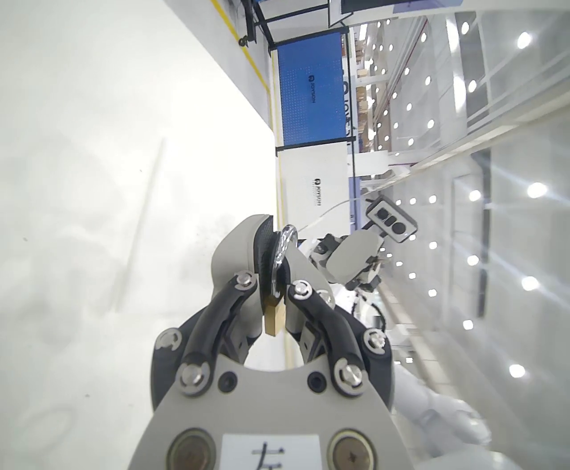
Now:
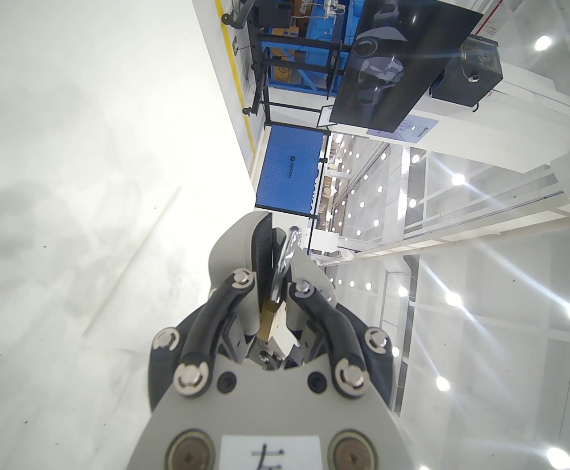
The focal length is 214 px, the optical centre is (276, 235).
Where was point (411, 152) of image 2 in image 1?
[458, 21]
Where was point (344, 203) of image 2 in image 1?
[386, 112]
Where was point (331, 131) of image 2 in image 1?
[349, 26]
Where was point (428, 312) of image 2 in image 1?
[508, 211]
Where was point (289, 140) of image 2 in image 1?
[302, 58]
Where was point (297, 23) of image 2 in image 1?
out of view
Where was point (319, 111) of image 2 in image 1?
[327, 5]
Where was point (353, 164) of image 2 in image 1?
[387, 60]
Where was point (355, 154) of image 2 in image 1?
[387, 46]
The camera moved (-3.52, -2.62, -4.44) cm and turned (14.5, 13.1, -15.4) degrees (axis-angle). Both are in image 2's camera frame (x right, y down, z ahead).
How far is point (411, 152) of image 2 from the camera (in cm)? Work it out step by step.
Match in image 1: (458, 21)
Lens distortion: too large to triangulate
Depth by eye ≈ 548.3 cm
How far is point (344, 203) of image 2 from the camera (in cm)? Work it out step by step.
Match in image 1: (386, 112)
Lens distortion: small
Corrected for the turn = (386, 112) rotated by (-14.5, -13.1, 15.4) degrees = (340, 204)
Disparity in x = 340 - 344 = -4 px, too small to triangulate
Depth by eye ≈ 717.8 cm
